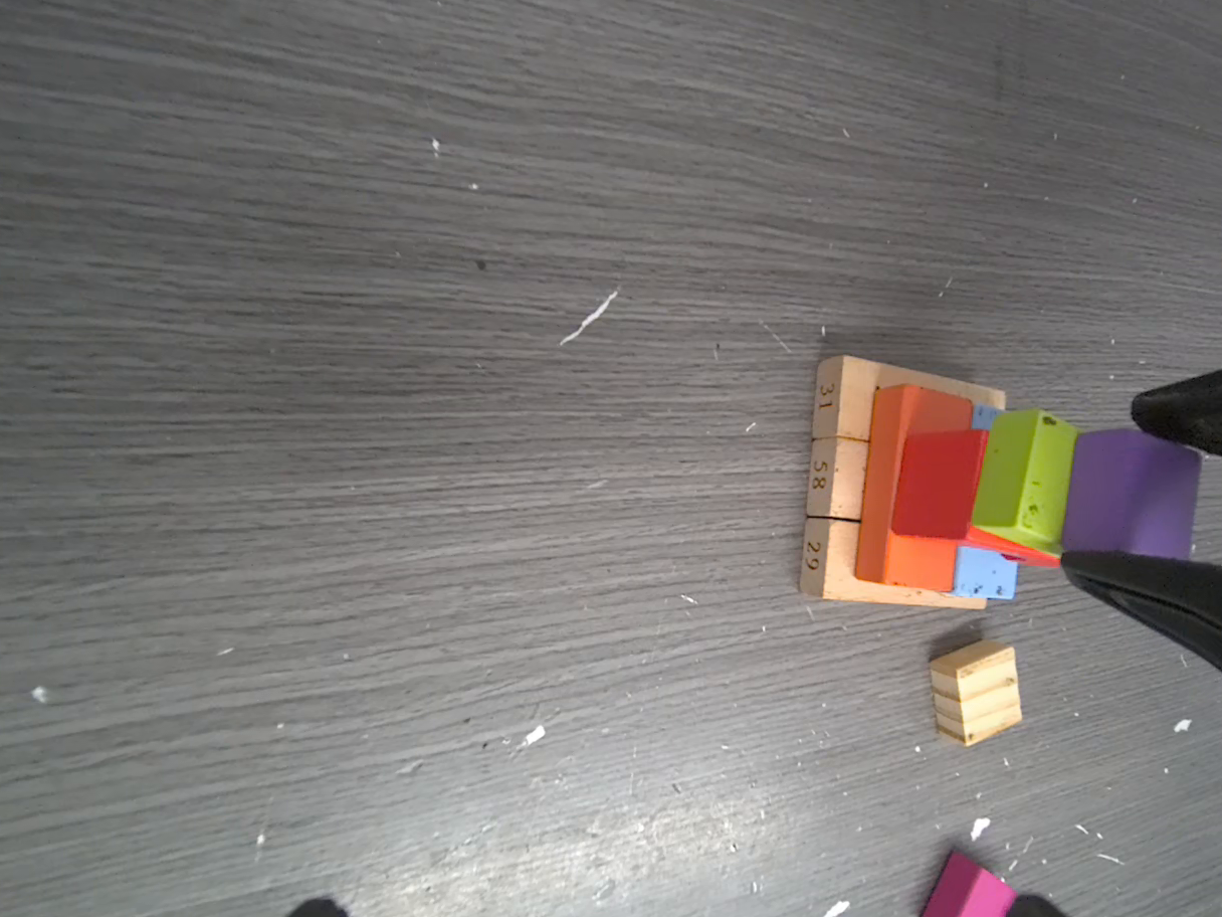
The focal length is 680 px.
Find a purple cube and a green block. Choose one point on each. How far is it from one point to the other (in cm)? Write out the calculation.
Purple cube: at (1131, 493), depth ≈ 16.8 cm
Green block: at (1025, 478), depth ≈ 17.3 cm
Offset in the image plane ≈ 2.4 cm
Depth offset = 17.3 - 16.8 = 0.5 cm
Straight-line distance = √(offset in the image plane² + depth offset²) = √(2.4² + 0.5²) = 2.5 cm
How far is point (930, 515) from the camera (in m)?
0.199
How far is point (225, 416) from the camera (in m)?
0.165
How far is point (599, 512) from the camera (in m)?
0.205
